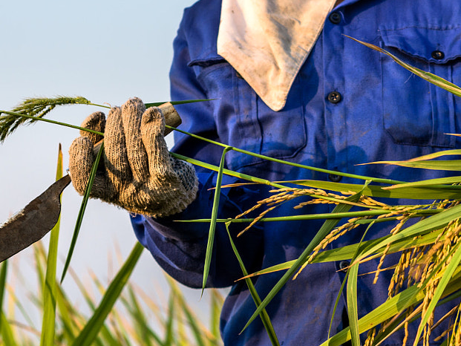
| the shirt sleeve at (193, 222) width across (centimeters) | 18 |
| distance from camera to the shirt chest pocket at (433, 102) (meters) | 1.44 |
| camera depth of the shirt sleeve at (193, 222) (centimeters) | 138 |
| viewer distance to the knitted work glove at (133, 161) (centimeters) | 128 |
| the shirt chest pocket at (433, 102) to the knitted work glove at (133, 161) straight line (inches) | 16 |
